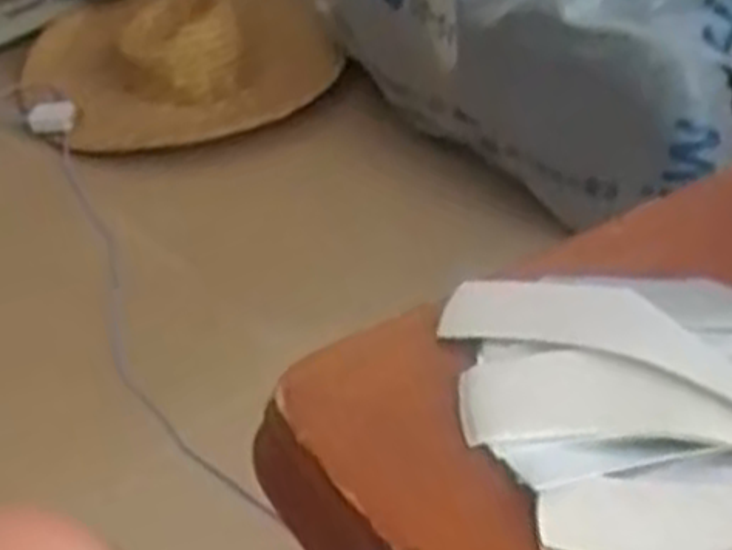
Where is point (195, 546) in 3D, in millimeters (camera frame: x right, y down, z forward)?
(-145, 230, 954)

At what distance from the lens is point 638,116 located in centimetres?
114.8

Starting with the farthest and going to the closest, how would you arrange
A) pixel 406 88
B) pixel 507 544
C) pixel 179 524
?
pixel 406 88 > pixel 179 524 > pixel 507 544

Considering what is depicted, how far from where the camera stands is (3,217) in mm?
1439

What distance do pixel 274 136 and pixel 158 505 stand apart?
61.6cm

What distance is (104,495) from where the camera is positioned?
0.954m

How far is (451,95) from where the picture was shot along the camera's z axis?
129.6 cm

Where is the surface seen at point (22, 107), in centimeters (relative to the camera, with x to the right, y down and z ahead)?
(-44.8, -21.8, 149.2)

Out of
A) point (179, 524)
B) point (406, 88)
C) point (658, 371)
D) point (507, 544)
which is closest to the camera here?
point (507, 544)

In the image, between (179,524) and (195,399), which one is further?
(195,399)

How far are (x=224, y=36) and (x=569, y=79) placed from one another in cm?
47.1

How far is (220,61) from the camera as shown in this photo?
56.81 inches

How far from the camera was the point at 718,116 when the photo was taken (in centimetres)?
113.6

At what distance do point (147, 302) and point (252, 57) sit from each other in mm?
337

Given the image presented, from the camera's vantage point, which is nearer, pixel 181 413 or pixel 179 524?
pixel 179 524

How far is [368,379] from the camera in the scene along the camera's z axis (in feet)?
1.670

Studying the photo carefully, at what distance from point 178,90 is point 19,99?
21.6 centimetres

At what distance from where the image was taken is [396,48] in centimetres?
134.7

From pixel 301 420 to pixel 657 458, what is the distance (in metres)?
0.149

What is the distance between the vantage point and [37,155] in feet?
4.544

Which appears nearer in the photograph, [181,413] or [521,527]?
[521,527]

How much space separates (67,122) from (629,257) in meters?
0.958

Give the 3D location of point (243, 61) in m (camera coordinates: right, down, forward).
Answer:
(-0.155, -0.268, 1.457)
